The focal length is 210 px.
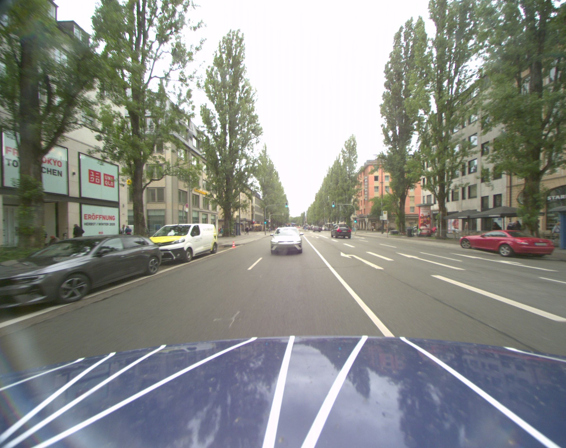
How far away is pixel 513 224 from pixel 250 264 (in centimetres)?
2498

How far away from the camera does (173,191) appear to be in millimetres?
31581

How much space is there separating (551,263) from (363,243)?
11.4 metres

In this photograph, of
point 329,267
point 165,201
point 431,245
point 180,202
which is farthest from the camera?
point 180,202

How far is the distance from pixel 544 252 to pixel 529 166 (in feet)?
21.4

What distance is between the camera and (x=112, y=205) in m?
21.3

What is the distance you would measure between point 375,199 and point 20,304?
56.1 metres

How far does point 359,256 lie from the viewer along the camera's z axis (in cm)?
1098

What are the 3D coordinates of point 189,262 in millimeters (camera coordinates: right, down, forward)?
(-4335, 1810, 10207)

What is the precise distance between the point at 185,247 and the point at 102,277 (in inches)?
174

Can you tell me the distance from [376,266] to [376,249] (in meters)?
6.42

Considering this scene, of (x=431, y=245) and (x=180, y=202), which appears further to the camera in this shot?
(x=180, y=202)

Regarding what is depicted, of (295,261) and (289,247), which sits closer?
(295,261)

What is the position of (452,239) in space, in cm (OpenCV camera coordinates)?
(1756, 161, 2138)

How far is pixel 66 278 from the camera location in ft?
15.8

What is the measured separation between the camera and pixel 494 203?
79.9ft

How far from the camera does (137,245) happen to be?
7.27 m

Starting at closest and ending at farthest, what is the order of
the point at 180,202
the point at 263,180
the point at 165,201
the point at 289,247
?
1. the point at 289,247
2. the point at 165,201
3. the point at 180,202
4. the point at 263,180

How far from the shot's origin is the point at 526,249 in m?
9.44

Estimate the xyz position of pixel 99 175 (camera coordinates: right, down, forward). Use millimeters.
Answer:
(-16164, -4220, 19938)

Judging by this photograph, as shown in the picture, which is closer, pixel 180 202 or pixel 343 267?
pixel 343 267

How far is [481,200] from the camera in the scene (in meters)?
26.0

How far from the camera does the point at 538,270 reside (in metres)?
7.52
